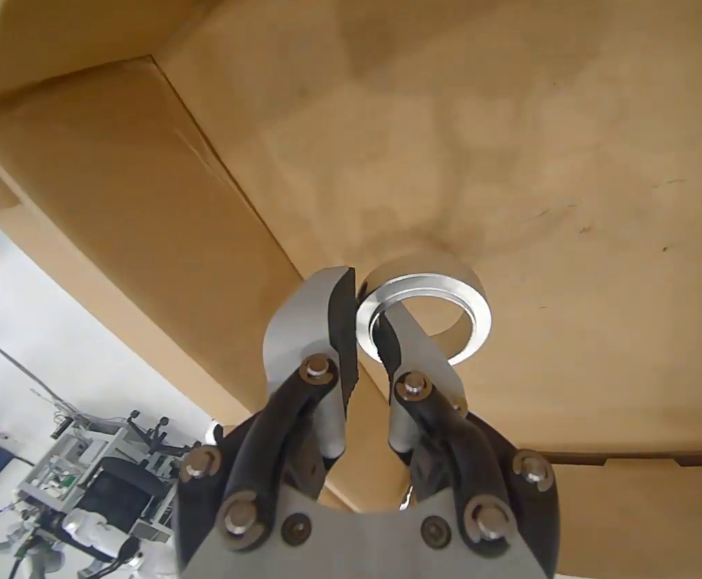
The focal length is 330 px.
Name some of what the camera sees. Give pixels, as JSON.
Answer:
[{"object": "silver metal ring", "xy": [476, 326]}]

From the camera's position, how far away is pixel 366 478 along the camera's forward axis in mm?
214

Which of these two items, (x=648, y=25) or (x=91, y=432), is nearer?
(x=648, y=25)

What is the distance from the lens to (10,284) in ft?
6.216

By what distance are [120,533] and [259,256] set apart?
157.9 cm

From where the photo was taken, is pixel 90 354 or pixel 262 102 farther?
pixel 90 354

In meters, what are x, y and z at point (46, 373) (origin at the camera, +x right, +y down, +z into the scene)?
(-2.652, 0.728, 2.798)

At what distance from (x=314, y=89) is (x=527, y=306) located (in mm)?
122

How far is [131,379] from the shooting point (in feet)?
7.541

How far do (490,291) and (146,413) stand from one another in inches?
128.71

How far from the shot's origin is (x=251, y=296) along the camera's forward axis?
0.505 feet

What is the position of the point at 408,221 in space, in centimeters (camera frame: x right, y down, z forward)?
(2.4, -2.7, 13.4)

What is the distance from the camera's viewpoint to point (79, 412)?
3.276 m

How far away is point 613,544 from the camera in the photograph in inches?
6.29

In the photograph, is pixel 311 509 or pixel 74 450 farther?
pixel 74 450

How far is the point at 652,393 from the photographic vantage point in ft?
0.492

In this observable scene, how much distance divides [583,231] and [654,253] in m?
0.028

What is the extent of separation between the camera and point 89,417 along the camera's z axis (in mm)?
3291
